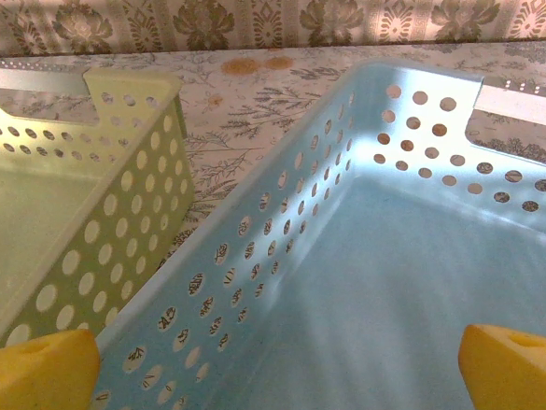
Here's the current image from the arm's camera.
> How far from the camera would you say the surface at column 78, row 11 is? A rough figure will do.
Looks like 0.40 m.
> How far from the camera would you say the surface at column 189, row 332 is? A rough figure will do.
Looks like 0.13 m.
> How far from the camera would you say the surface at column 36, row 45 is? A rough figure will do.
Looks like 0.43 m.
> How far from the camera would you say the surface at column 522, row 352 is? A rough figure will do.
Looks like 0.07 m.
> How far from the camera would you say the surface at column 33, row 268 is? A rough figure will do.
Looks like 0.21 m.
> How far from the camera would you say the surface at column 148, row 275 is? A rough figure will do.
Looks like 0.21 m.
